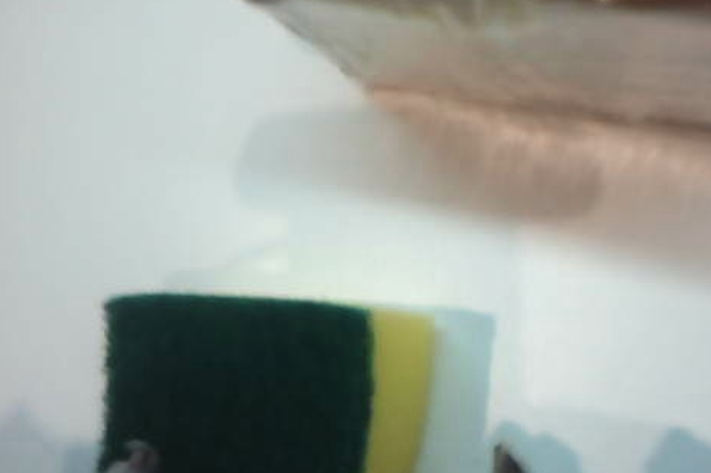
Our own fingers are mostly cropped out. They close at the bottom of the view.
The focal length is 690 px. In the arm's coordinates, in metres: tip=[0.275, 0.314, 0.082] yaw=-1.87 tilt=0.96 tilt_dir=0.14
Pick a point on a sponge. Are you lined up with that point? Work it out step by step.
Sponge: at (282, 407)
Where the gripper would land if lowered straight down: (488, 437)
Offset right in the picture ≈ -0.029 m
Offset up in the picture ≈ 0.005 m
Picture right, in the arm's axes = (cos(yaw), sin(yaw)) = (cos(-1.87), sin(-1.87)) = (-0.295, -0.956)
Picture up, in the arm's axes = (-sin(yaw), cos(yaw)) = (0.956, -0.295)
Move = offset right × picture right + offset up × picture up = -0.029 × (-0.295, -0.956) + 0.005 × (0.956, -0.295) = (0.013, 0.026) m
New position = tip + move = (0.275, 0.314) + (0.013, 0.026) = (0.288, 0.340) m
Distance to move = √(0.013² + 0.026²) = 0.029 m
Lined up (within 0.02 m)? 0.029 ≥ 0.02, so no
